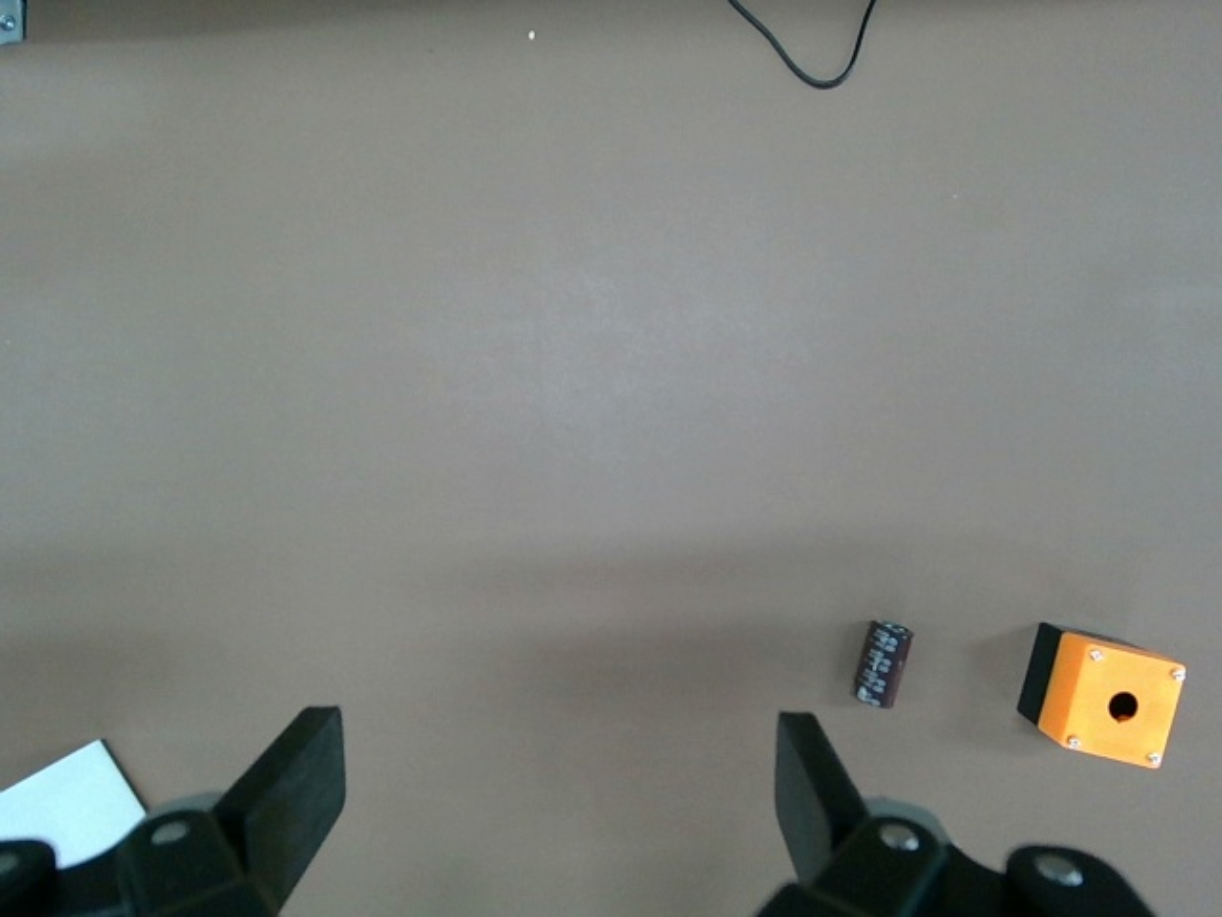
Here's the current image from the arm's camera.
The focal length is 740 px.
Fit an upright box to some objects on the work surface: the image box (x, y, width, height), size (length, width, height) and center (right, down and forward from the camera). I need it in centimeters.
1. orange and black box: [1018, 623, 168, 145]; [8.3, 8.1, 6.3]; [36.6, 17.3, 55.2] cm
2. black cylindrical capacitor: [853, 621, 60, 88]; [6.4, 2.9, 2.7]; [21.0, 15.8, 57.5] cm

